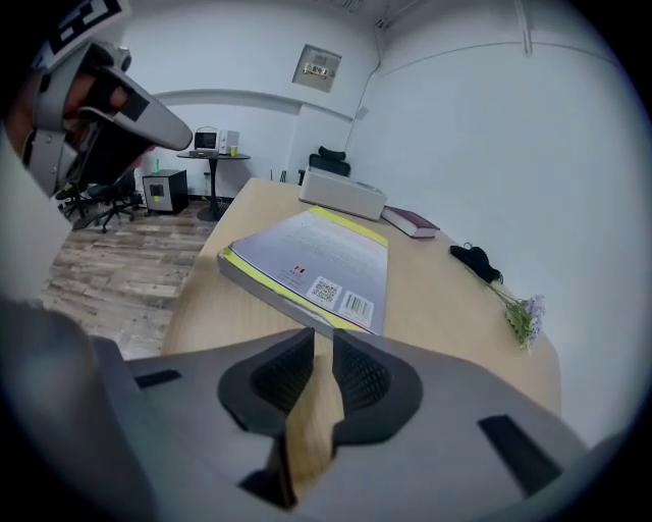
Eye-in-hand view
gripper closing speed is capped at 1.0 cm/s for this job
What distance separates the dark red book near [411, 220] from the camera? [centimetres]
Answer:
45.2 centimetres
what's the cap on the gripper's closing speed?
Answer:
1.0 cm/s
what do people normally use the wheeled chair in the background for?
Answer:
it's for sitting on, usually while working at a desk.
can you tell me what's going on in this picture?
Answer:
a gripper is held over a light wooden table with a couple of books, a white box-like item, something black and a sprig of flowers on it, in a white-walled room.
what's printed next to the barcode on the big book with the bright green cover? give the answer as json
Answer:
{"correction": "the big book's cover is greyish purple with yellow edges, not bright green", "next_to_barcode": "qr code"}
